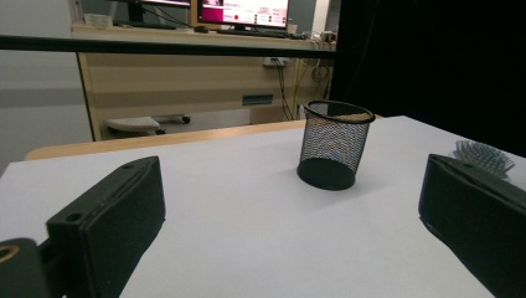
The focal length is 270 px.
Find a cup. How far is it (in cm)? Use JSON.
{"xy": [339, 121], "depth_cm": 31.4}
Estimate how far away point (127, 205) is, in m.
0.068
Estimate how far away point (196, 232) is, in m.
0.262
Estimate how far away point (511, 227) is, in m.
0.060
